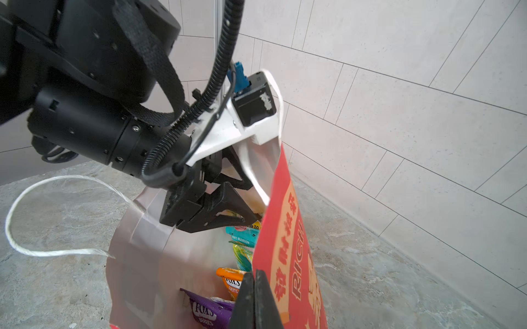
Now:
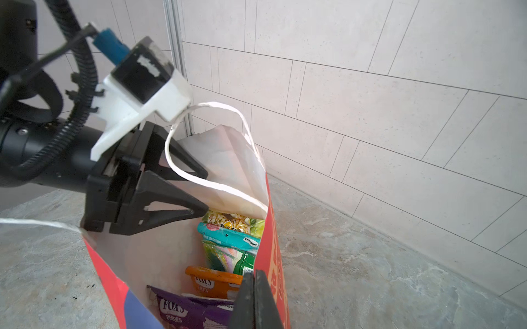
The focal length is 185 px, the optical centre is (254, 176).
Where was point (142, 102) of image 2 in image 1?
moved
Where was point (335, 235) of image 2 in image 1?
[361, 253]
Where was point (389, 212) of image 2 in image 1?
[424, 239]
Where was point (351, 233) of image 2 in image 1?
[378, 253]
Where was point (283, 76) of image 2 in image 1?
[329, 79]
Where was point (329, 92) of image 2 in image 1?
[378, 103]
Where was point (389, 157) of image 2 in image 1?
[435, 181]
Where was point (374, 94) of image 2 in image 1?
[431, 112]
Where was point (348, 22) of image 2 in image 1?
[416, 29]
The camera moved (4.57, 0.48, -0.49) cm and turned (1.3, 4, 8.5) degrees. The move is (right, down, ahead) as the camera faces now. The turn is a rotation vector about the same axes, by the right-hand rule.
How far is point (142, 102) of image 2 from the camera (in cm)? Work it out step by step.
Same point in image 1: it moved, so can't triangulate
Estimated depth ≈ 13.7 cm
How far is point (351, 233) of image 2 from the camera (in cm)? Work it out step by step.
Same point in image 1: (378, 253)
Lens distortion: small, but non-square pixels can throw off triangulation
Estimated depth ≈ 47.5 cm
